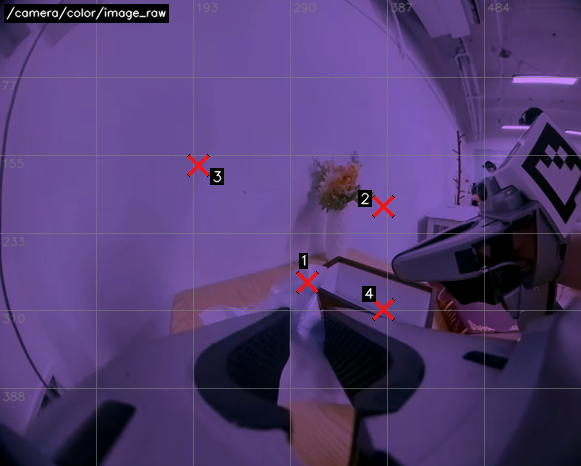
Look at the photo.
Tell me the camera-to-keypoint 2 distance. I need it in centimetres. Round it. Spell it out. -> seventy-four centimetres
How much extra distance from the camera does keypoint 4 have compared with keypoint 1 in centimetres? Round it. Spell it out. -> fifteen centimetres
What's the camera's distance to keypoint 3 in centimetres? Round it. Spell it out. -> thirty-four centimetres
